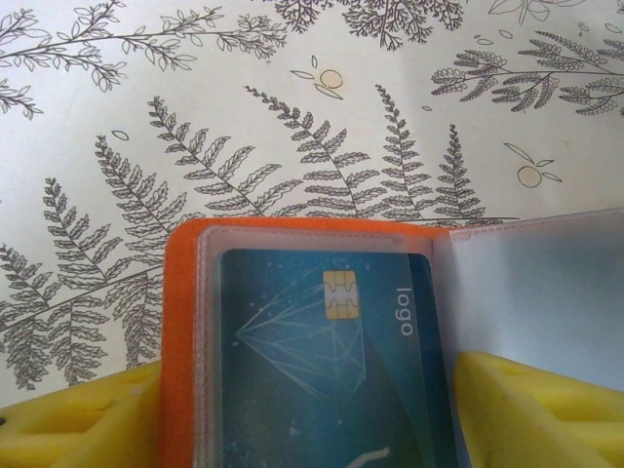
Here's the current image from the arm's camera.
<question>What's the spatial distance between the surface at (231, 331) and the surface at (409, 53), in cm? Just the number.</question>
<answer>11.3</answer>
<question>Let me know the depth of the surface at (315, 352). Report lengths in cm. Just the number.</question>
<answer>8.2</answer>
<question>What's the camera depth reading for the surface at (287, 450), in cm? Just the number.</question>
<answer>7.5</answer>
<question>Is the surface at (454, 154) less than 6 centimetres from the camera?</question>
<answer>No</answer>
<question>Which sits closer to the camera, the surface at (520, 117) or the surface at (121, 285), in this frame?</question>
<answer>surface at (121, 285)</answer>
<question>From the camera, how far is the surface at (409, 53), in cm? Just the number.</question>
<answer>13.3</answer>
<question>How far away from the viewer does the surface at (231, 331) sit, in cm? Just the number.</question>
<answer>7.8</answer>
